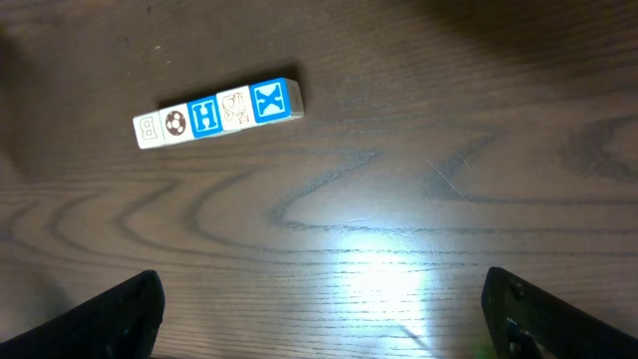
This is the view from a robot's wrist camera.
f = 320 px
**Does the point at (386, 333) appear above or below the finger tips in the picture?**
below

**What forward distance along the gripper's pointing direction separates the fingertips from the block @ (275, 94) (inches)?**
around 6.7in

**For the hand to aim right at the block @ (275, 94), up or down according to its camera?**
up

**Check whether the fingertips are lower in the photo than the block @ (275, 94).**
yes

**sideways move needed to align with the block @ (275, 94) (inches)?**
left by 1.2in

